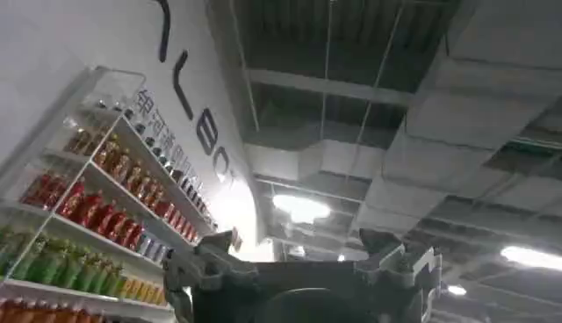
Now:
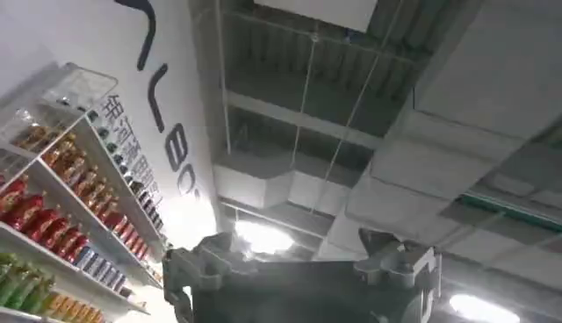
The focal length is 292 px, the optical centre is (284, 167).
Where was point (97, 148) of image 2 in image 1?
[138, 145]
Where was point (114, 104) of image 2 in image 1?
[144, 98]
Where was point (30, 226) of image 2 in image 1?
[94, 222]
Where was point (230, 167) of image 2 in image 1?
[261, 144]
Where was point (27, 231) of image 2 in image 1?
[92, 226]
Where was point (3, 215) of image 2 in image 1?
[71, 215]
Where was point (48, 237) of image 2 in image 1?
[111, 230]
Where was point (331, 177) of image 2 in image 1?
[363, 141]
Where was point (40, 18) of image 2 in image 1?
[66, 27]
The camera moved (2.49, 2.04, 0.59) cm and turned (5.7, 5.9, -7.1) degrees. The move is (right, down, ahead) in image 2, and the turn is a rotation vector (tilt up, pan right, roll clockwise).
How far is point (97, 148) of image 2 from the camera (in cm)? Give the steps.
Same point in image 1: (138, 145)
Lens distortion: small
Corrected for the turn = (138, 145) rotated by (-5.7, -5.9, 7.1) degrees = (102, 153)
Parallax in x = 102 − 97 = 5 px, too small to triangulate
Depth by eye ≈ 184.3 cm
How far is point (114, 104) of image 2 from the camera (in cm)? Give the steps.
Same point in image 1: (144, 98)
Lens distortion: small
Corrected for the turn = (144, 98) rotated by (-5.7, -5.9, 7.1) degrees = (117, 106)
Parallax in x = 117 − 114 = 3 px, too small to triangulate
Depth by eye ≈ 231.3 cm
